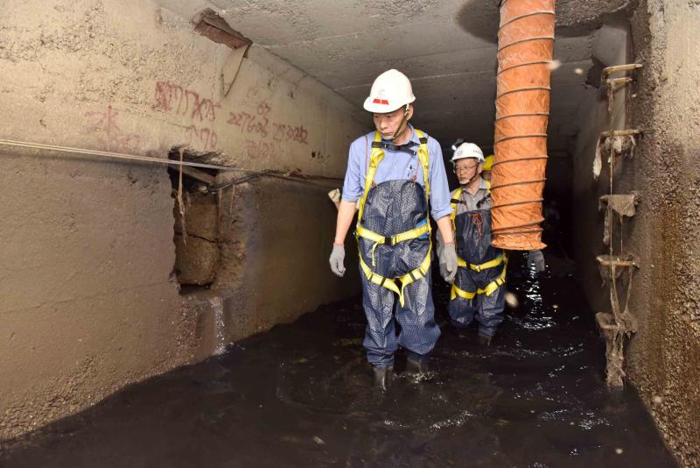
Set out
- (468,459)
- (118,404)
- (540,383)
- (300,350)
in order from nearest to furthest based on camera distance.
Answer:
1. (468,459)
2. (118,404)
3. (540,383)
4. (300,350)

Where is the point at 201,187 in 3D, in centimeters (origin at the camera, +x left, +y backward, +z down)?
(118, -371, -37)

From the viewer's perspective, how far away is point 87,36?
8.25 ft

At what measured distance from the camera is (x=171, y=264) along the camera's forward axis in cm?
314

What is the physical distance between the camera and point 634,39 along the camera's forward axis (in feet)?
9.60

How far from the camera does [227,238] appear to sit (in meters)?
3.79

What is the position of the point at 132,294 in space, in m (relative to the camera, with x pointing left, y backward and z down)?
(1.33, -2.84, 0.37)

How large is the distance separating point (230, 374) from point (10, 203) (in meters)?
1.65

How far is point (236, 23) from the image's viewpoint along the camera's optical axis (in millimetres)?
3332

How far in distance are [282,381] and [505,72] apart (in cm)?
243

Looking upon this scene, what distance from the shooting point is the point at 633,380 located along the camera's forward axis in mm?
2764

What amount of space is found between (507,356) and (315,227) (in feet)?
7.56

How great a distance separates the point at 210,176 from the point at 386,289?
1.69m

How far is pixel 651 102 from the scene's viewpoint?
252cm

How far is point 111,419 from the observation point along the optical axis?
247cm

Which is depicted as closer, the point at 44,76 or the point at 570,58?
the point at 44,76

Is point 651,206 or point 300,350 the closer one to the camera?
point 651,206

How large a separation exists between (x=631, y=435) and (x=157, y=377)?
2.74m

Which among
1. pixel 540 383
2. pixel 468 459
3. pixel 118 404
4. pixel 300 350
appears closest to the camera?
pixel 468 459

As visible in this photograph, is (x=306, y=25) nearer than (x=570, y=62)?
Yes

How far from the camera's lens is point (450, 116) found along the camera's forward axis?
6.32 metres

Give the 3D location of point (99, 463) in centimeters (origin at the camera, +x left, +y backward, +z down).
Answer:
(113, -210, 103)

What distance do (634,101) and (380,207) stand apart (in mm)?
1672
